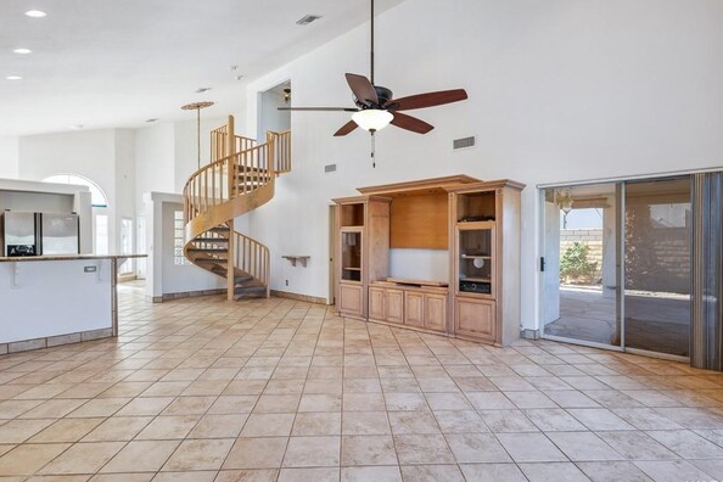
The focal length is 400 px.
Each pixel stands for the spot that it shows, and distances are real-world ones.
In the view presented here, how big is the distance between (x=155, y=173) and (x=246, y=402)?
11.3 metres

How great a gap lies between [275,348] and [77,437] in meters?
2.37

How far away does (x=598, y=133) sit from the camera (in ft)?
15.6

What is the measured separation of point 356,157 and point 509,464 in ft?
20.0

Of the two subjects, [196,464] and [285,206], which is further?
[285,206]

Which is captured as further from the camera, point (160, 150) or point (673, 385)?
point (160, 150)

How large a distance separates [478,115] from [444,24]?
1.65 metres

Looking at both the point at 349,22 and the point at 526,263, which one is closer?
the point at 526,263

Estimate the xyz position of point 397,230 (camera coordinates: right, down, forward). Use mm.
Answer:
(615, -175, 6827)

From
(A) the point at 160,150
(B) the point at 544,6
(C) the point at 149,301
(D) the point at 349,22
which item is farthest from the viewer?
(A) the point at 160,150

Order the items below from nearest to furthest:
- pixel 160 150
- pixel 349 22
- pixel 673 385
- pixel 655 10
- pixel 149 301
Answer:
1. pixel 673 385
2. pixel 655 10
3. pixel 349 22
4. pixel 149 301
5. pixel 160 150

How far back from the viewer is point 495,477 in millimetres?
2239

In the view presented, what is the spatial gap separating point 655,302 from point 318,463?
424 cm

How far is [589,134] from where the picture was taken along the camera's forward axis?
482 centimetres

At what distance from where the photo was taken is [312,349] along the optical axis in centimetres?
487

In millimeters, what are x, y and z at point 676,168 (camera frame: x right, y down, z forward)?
(3365, -773, 4238)

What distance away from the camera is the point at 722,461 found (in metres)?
2.38

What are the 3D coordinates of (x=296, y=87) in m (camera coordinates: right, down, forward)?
(-1.45, -3.42, 8.88)

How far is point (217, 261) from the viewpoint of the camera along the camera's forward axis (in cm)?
895

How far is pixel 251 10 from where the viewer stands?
592cm

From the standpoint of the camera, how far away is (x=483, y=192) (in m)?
5.42

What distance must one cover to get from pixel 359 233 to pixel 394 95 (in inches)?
97.8

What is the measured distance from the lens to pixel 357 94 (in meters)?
3.69
